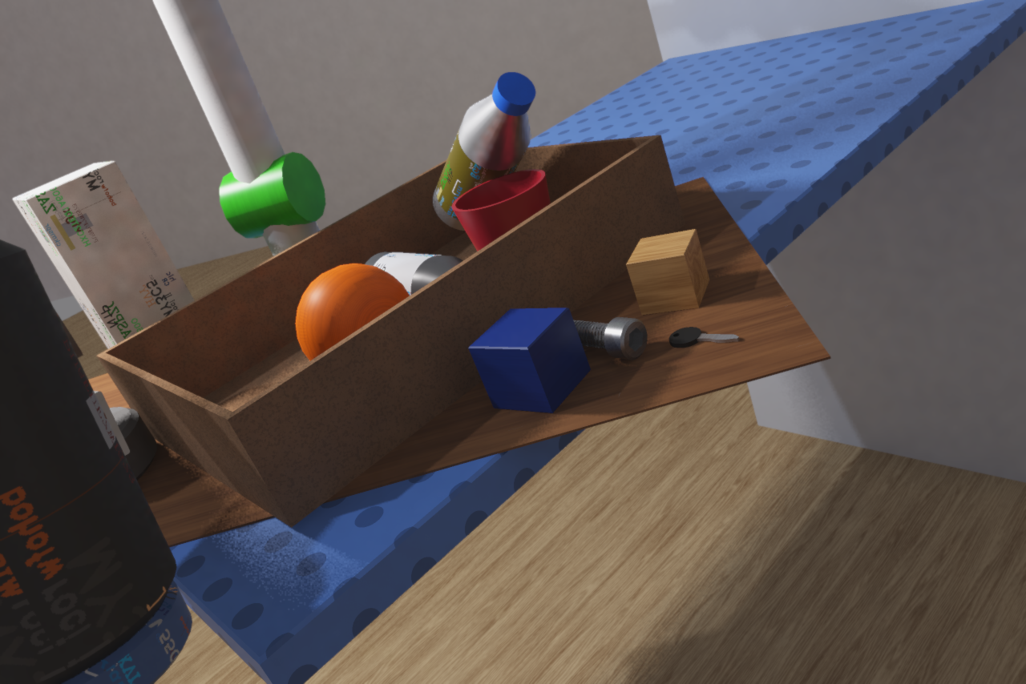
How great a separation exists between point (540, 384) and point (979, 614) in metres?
0.919

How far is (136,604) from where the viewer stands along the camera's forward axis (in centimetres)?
21.7

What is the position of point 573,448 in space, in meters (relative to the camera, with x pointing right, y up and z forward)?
(0.128, -0.226, 1.734)

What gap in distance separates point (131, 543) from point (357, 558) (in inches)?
8.10

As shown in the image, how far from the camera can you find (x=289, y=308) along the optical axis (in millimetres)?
717

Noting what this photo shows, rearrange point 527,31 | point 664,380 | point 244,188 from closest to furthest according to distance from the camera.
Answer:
point 664,380
point 244,188
point 527,31

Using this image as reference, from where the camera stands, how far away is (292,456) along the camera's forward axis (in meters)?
0.456

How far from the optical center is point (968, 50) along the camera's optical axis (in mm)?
799

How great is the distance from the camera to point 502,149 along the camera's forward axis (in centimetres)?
63.7

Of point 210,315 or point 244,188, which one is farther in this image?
point 244,188

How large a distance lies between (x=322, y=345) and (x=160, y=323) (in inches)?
7.25

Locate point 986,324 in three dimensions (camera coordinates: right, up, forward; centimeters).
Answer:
(66.2, 2.4, 115.0)

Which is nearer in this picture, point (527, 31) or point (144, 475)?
point (144, 475)

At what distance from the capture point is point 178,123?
415.3 cm

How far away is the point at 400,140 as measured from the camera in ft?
12.591

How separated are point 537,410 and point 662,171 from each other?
249 mm

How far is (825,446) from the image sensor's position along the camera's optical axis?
146.8cm
